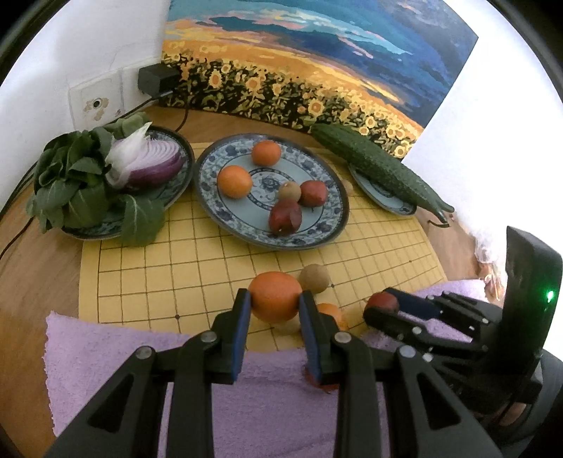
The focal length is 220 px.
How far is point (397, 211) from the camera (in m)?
0.287
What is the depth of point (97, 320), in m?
0.122
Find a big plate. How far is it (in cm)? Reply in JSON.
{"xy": [110, 228], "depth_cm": 15.5}
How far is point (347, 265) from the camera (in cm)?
21.9
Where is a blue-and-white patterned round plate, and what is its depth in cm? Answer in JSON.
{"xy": [245, 217], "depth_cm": 20.7}
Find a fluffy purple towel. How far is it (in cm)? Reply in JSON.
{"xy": [270, 414], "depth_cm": 12.0}
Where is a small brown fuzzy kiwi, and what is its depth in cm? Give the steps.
Pixel: (313, 279)
Endpoints: (308, 265), (321, 292)
Apparent size = sqrt((321 - 308)**2 + (292 - 265)**2) = 30 px
Physical size ~ 2.6 cm
Distance from the camera = focal length * physical size / apparent size = 220 * 2.6 / 30 = 19.1 cm
